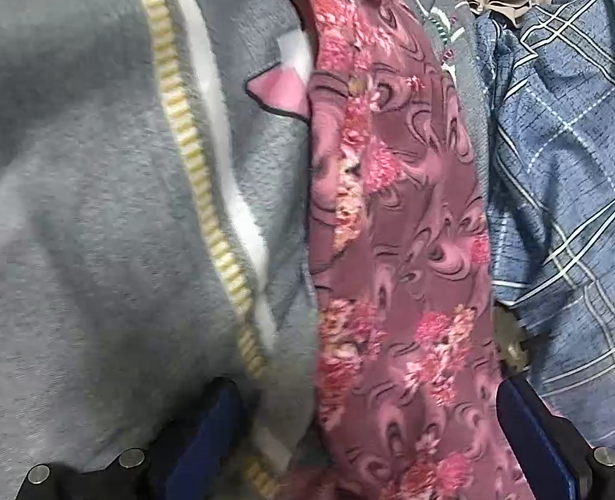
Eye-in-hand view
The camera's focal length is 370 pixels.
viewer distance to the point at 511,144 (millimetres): 272
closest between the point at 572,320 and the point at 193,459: point at 193,459
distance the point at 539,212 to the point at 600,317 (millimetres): 102
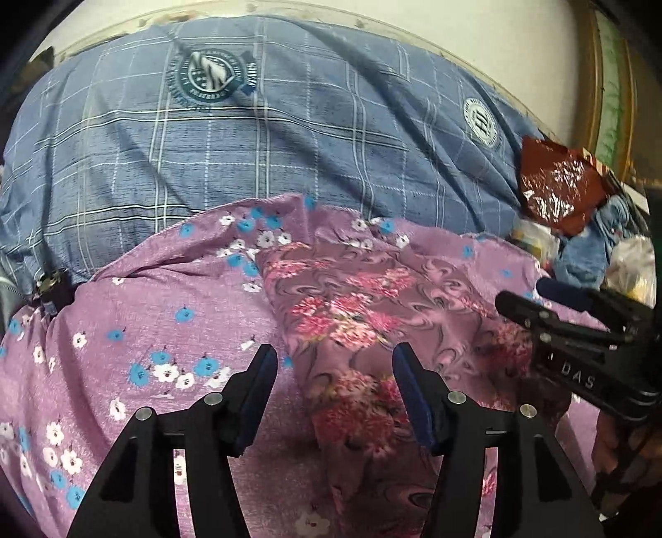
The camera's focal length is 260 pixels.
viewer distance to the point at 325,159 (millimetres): 342
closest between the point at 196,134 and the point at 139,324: point at 139,324
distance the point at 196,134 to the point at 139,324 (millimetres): 258
